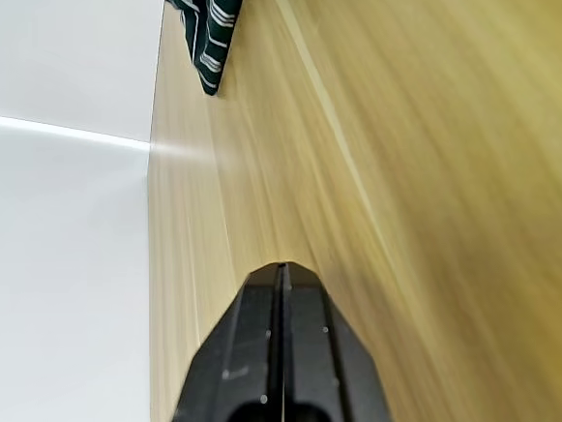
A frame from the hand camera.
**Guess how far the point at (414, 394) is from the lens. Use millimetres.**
Roughly 81 mm.

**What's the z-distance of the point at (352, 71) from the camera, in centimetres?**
Roughly 11.8 cm.

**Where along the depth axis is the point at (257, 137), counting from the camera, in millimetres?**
Roughly 191 mm.

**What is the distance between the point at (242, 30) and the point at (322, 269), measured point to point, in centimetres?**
Roughly 19.7 cm.

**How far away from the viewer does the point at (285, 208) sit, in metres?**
Roughly 0.152 m.

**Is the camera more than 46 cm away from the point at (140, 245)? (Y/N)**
Y.

